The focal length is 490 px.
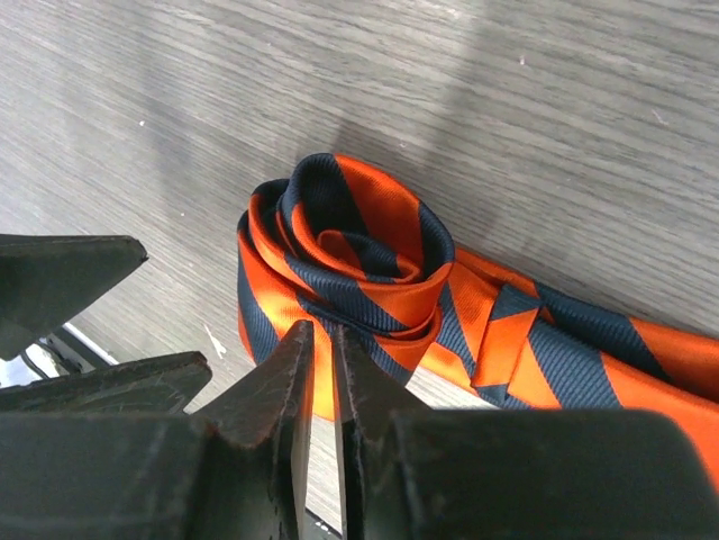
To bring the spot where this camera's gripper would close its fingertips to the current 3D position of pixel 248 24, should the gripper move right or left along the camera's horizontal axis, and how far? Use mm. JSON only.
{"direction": "left", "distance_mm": 26}

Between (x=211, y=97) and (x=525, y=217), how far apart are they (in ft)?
0.414

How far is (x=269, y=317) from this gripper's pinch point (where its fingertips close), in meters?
0.021

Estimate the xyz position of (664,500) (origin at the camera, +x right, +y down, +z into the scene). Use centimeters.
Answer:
(1.9, 1.4, 3.1)

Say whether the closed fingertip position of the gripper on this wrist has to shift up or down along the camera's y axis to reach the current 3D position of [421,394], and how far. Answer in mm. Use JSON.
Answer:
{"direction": "down", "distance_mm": 33}

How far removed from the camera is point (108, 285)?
0.207 m

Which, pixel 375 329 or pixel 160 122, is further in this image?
pixel 160 122

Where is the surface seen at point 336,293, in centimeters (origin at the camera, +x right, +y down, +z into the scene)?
(-0.7, 0.7, 13.9)

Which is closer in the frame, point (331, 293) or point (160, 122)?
point (331, 293)

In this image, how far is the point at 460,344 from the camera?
6.65 inches

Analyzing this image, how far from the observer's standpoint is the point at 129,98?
215mm

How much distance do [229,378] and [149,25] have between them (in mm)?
192

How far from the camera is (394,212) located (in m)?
0.152

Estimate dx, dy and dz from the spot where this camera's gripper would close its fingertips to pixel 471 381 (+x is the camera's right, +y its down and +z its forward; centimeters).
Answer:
(5.1, 2.0, 2.5)

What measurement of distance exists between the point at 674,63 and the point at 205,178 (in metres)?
0.172

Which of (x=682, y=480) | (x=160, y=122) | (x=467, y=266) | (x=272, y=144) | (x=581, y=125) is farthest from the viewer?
(x=160, y=122)

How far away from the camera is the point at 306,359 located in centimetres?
12.2

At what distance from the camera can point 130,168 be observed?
0.785 feet

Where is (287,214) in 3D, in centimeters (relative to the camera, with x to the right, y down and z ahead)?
(-2.2, -1.7, 14.6)

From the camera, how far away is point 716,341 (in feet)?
0.442

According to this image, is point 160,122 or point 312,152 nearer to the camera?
point 312,152

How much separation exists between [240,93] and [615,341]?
0.493ft

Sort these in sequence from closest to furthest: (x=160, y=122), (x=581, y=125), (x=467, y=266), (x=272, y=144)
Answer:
(x=581, y=125)
(x=467, y=266)
(x=272, y=144)
(x=160, y=122)

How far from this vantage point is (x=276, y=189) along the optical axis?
0.531 ft

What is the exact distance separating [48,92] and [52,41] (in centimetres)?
3.2

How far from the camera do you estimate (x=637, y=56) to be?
0.378ft

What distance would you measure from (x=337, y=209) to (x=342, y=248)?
0.044ft
